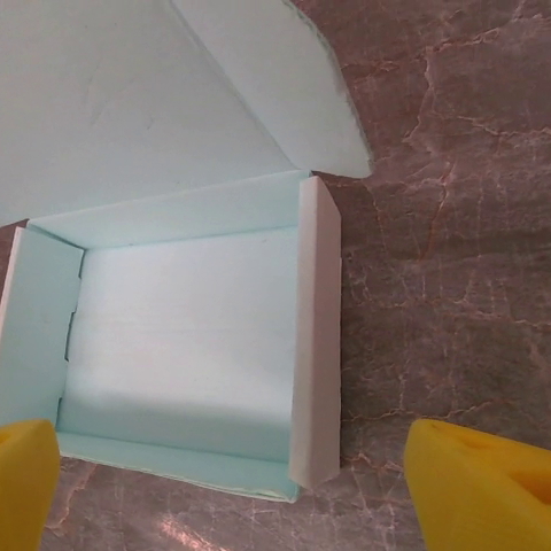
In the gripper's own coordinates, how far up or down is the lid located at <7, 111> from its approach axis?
Up 0.058 metres.

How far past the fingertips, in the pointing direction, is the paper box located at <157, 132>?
0.072 metres.

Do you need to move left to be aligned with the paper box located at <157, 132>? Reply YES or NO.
YES.

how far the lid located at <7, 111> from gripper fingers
0.109 metres.

